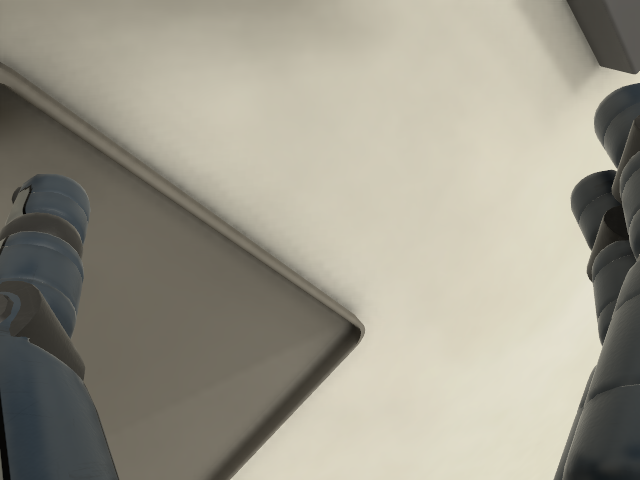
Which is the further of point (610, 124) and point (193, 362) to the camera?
point (193, 362)

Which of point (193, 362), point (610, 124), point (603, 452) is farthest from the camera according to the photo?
point (193, 362)

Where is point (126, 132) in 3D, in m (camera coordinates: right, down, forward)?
(-0.074, -0.041, 0.179)

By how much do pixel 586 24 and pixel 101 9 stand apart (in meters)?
0.252

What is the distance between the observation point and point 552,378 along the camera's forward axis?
0.549 metres

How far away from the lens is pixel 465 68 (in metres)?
0.245

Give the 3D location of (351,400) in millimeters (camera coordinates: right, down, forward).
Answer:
(24, 122, 355)

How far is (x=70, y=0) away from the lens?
150mm

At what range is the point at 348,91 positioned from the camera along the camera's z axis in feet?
0.714

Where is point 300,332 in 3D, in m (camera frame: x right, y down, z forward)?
(-0.012, 0.056, 0.282)

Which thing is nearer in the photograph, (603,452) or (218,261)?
(603,452)

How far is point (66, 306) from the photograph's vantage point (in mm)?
93

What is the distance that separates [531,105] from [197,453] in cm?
29.9

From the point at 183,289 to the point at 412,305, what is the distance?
17.1 centimetres

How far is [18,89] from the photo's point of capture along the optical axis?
0.143m

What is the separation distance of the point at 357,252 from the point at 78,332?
0.150 m

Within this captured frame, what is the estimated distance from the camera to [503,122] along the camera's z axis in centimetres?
28.1

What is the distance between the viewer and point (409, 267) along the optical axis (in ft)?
1.010

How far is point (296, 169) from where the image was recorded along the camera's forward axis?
22.5 centimetres

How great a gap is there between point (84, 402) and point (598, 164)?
39.0 cm

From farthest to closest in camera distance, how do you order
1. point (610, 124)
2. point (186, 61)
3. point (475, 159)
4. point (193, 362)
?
point (475, 159), point (193, 362), point (186, 61), point (610, 124)

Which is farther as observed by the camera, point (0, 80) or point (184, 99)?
point (184, 99)

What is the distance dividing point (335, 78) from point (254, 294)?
11.7 cm
